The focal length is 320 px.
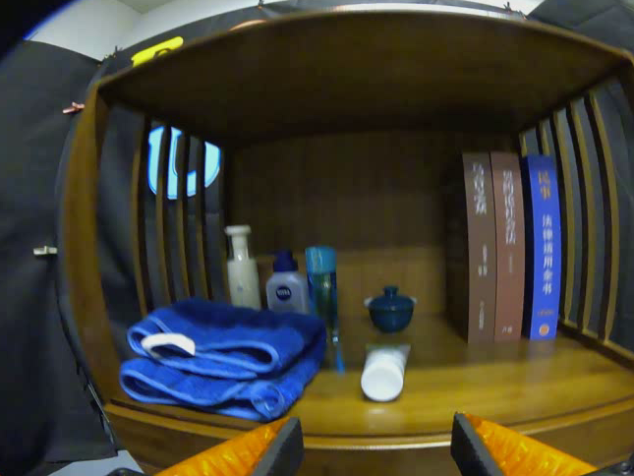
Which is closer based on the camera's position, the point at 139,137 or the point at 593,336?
the point at 593,336

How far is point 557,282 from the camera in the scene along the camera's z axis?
0.32 m

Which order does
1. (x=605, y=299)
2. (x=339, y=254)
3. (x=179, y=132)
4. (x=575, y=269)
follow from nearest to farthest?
1. (x=605, y=299)
2. (x=575, y=269)
3. (x=179, y=132)
4. (x=339, y=254)

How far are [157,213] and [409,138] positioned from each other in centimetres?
42.1

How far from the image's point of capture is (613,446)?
0.12 metres

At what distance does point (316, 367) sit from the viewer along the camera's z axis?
307mm

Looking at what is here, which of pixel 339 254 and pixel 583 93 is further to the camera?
pixel 339 254

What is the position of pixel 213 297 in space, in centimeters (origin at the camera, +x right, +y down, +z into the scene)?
(-17.4, 10.5, 50.9)

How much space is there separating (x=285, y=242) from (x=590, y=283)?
47.8cm

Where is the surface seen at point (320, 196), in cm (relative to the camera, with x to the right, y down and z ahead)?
(0.5, -8.4, 55.8)

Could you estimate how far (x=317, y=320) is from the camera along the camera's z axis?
0.35 meters

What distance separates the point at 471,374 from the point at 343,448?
15.8 centimetres

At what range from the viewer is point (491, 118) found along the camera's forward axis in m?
0.42

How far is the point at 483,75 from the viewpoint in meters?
0.29

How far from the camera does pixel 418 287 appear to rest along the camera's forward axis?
0.52 m

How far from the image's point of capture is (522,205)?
33.4 cm

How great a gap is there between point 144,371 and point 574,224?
52.9 centimetres

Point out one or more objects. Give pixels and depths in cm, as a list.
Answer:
- tall blue bottle [320,282]: 41.1 cm
- folded blue towel [221,357]: 25.4 cm
- table [527,384]: 21.3 cm
- white tube [385,371]: 23.0 cm
- small dark lidded bowl [391,310]: 40.7 cm
- white pump bottle [241,268]: 44.4 cm
